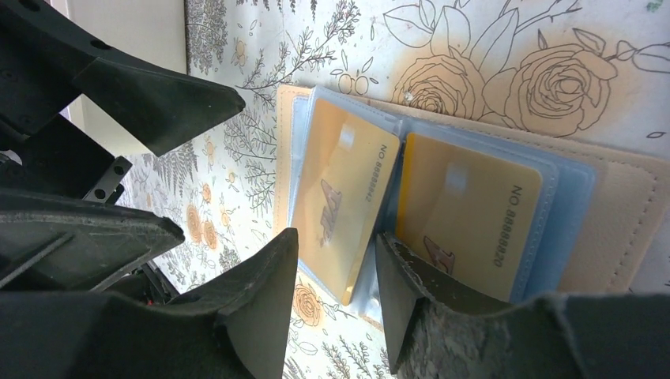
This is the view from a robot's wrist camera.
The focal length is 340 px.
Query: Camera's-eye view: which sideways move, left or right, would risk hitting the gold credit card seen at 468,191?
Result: Right
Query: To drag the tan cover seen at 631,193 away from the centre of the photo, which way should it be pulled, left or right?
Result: Right
